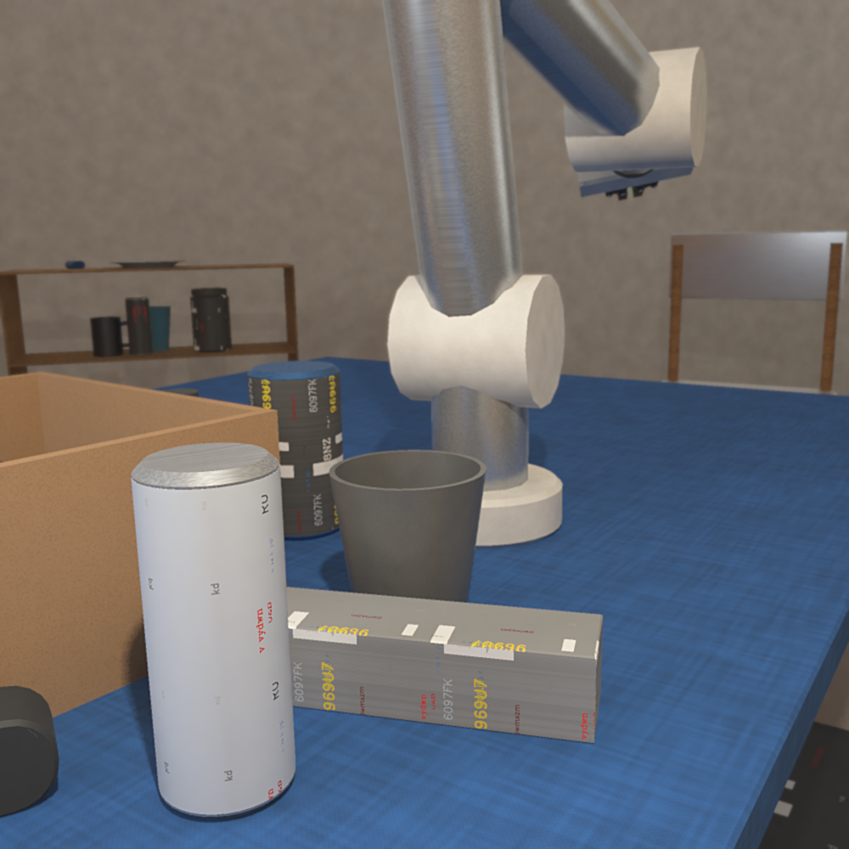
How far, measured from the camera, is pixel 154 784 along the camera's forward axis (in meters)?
0.353

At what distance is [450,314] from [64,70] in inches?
119.15

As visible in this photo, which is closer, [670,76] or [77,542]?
[77,542]

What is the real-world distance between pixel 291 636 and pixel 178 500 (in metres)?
0.125

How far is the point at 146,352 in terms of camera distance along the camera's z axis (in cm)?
202.8

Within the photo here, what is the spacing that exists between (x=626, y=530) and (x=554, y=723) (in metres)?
0.288

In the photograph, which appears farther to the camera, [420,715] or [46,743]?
[420,715]

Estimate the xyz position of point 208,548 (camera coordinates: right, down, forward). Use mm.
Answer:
(-74, 43, 305)

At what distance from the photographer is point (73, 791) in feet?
1.147

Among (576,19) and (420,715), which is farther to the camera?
(576,19)

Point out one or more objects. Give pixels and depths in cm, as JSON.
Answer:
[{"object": "cup", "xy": [409, 522], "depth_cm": 43.9}, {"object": "box", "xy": [446, 662], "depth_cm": 38.5}]

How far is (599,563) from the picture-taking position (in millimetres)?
582

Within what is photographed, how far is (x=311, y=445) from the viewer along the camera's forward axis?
0.620 metres

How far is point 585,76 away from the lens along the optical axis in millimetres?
644

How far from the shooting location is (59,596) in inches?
15.75

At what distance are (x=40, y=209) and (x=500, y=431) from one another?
3.006 meters

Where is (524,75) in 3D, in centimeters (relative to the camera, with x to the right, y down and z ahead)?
(39.3, -137.4, 349.7)

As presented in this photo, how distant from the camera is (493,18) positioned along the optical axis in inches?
20.83
